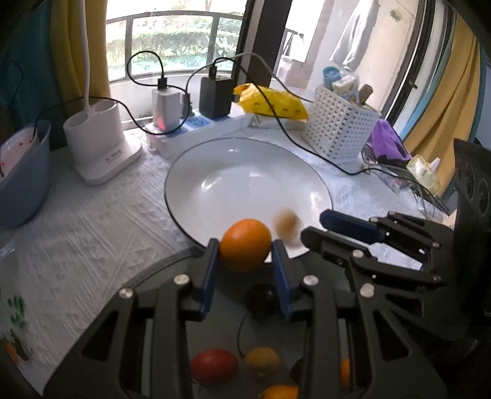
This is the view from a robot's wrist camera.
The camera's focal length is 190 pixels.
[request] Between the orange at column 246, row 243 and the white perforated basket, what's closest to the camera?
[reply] orange
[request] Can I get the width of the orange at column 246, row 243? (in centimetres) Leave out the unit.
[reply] 2.9
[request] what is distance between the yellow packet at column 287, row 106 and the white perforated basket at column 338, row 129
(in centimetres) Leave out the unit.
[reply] 11.1
